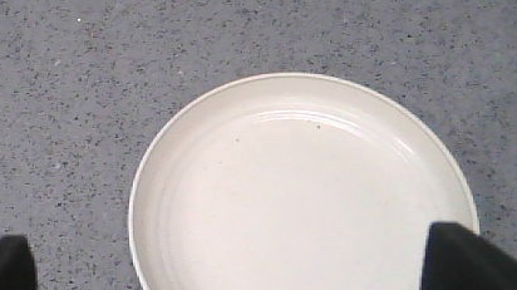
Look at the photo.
[request] In which direction and by how much should the end effector translate sideways to align with the white plate at (287, 196)? Answer in cm.
[reply] Right: 4.1cm.
[request] How far in the gripper's pointing direction does the white plate at (287, 196) lie beyond the fingertips? Answer in cm.
[reply] 23.3cm.
